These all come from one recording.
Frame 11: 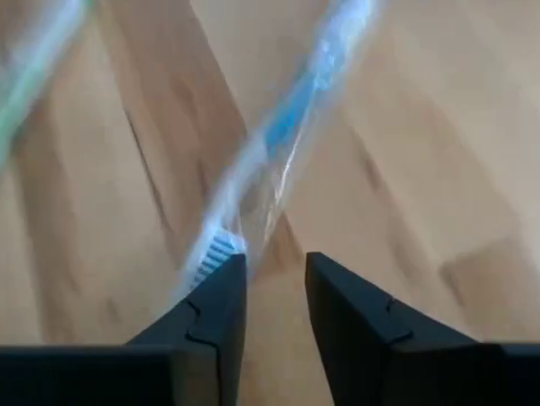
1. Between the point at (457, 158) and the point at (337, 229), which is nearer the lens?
The point at (337, 229) is closest.
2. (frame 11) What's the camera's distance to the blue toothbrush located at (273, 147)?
15.2 cm, roughly.
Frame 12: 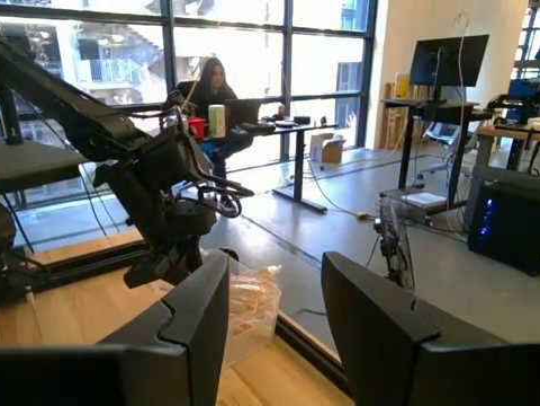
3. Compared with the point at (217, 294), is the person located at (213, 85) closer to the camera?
no
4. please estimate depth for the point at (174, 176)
That's 44.4 cm.
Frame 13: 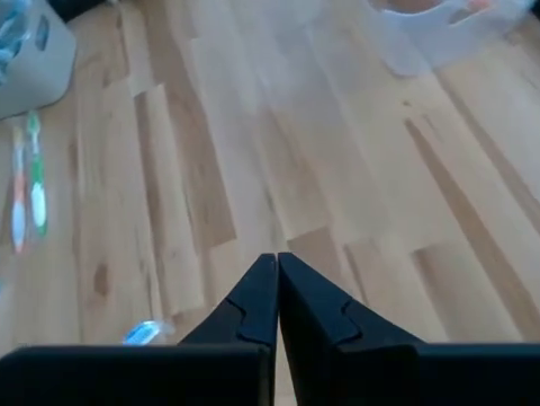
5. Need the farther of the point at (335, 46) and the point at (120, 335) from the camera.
The point at (335, 46) is further away.
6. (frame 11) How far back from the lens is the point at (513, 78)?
Depth: 18.7 cm.
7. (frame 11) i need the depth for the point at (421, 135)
About 16.4 cm from the camera.
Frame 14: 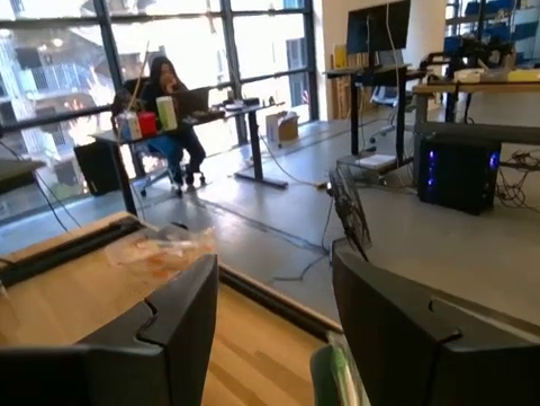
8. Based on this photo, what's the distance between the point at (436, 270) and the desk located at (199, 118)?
Straight line: 191.7 cm.
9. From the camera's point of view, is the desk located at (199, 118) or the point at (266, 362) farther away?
That would be the desk located at (199, 118).
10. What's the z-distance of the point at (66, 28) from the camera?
About 330.6 cm from the camera.
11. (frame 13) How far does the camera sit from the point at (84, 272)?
Depth: 37.2 cm.
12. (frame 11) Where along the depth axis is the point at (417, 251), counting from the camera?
It's about 14.1 cm away.
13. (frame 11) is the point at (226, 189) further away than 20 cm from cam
no
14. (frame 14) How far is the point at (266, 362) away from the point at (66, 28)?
It's about 388.5 cm.
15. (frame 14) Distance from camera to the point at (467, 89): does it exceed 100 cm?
yes
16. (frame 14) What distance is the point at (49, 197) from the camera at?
Estimated at 347.9 cm.
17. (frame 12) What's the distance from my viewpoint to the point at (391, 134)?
Roughly 547.9 cm from the viewpoint.
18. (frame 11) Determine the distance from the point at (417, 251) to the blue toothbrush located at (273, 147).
6.9 cm
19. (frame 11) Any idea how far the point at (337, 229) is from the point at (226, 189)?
About 4.5 cm apart.
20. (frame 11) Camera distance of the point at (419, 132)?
16.5 cm from the camera.
